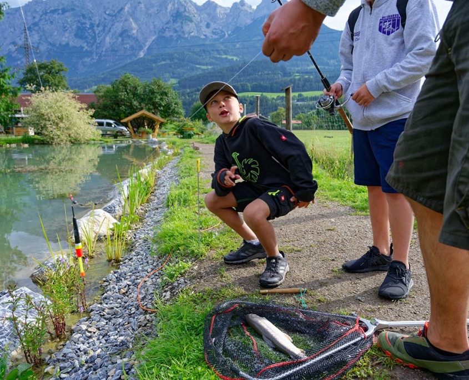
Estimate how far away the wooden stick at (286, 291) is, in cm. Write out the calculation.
Endpoints: (259, 292), (306, 290)
Actual size ≈ 30.2 cm
Size in pixels = √((306 − 259)² + (292 − 290)²) = 47 px
Focal length ≈ 350 px
Distance from the camera = focal length × actual size ÷ size in pixels = 350 × 30.2 ÷ 47 = 224.9 cm
